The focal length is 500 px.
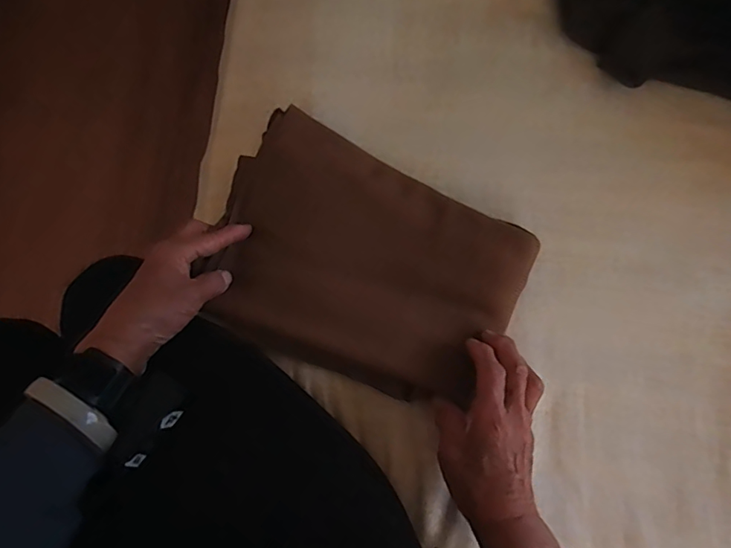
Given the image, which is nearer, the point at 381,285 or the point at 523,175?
the point at 381,285

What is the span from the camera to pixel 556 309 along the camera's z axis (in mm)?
526

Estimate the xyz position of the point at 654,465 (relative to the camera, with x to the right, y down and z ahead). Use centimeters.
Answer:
(29.1, 19.2, 52.0)

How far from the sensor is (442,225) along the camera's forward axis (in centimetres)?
49.2

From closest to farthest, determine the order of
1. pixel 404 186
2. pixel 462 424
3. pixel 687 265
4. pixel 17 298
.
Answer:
pixel 462 424, pixel 404 186, pixel 687 265, pixel 17 298

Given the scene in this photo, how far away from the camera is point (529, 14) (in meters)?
0.569

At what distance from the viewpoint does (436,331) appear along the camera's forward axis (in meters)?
0.485

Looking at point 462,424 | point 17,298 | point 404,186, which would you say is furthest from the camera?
point 17,298

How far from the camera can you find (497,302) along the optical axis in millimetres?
490

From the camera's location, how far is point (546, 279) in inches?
20.76

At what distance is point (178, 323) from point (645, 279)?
1.532 feet

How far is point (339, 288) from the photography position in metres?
0.496

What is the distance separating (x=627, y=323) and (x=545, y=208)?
0.145m

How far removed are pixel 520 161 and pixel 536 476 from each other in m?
0.322

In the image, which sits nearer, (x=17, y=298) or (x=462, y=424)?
(x=462, y=424)

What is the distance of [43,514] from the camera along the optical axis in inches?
13.53

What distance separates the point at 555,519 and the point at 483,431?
0.510 ft

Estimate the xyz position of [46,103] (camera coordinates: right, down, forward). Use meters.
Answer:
(-0.668, -0.357, 1.024)

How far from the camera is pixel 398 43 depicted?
0.551 metres

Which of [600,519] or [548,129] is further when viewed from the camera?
[548,129]

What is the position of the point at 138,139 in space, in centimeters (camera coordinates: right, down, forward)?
(-51.0, -30.3, 110.7)

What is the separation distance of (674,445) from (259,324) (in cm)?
43.6

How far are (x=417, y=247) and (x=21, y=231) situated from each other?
3.088 feet
